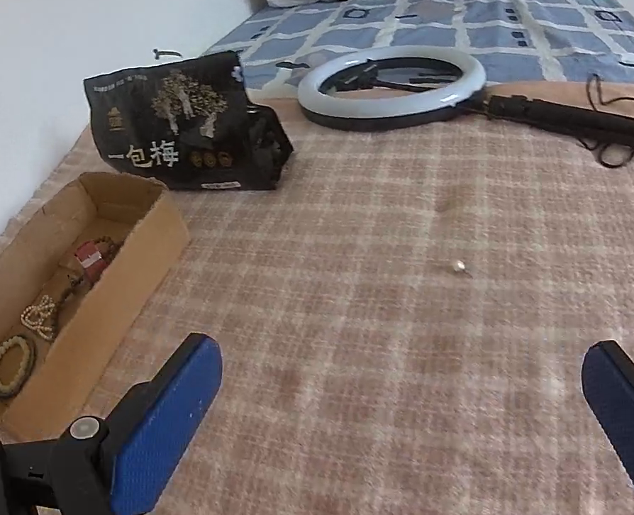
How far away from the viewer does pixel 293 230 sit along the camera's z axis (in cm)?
39.1

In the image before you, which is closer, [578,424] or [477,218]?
[578,424]

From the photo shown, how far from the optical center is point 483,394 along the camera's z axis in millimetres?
246

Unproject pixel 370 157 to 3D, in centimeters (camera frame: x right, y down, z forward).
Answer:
(5.4, -10.3, 44.2)

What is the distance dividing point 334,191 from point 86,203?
0.291 m

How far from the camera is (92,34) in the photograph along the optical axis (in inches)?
25.07

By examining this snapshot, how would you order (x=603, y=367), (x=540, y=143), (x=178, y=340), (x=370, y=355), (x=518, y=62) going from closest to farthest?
(x=603, y=367) → (x=370, y=355) → (x=178, y=340) → (x=540, y=143) → (x=518, y=62)

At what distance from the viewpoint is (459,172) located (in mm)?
397

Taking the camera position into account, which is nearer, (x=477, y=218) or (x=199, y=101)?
(x=477, y=218)

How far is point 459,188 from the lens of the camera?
0.380 metres

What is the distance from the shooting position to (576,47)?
0.586 m

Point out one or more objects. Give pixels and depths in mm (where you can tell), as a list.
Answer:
- pale bead bracelet (13, 364)
- cardboard box (150, 240): 358 mm

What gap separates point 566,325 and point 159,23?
3.011 ft

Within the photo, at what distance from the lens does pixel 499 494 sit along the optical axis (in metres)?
0.202

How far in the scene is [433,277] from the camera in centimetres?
31.7

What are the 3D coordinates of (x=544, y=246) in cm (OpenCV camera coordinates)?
(17.8, -0.6, 31.0)

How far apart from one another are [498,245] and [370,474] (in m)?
0.201

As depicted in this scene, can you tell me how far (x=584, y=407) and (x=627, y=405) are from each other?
181 mm
